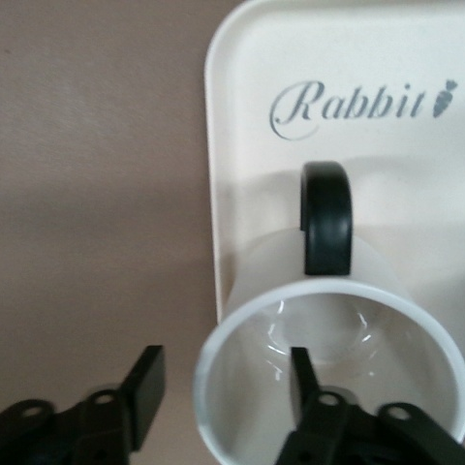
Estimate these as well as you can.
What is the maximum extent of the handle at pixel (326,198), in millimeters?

around 41 mm

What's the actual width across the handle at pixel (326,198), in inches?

around 0.7 in

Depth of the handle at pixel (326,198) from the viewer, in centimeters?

around 12.5 cm

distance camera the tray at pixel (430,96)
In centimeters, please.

around 17.4 cm

